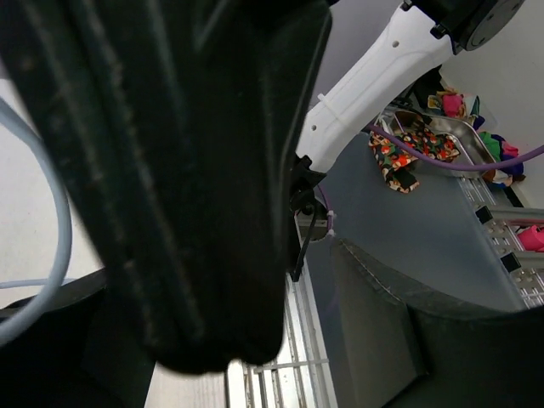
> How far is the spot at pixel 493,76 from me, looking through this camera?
around 2231 millimetres
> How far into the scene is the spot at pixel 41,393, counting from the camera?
around 65 millimetres
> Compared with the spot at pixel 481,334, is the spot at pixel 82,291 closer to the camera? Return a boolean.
false
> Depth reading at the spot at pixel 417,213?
around 648 millimetres
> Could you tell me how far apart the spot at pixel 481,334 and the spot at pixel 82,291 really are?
around 86 millimetres
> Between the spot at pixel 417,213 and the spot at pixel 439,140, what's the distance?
around 228 millimetres
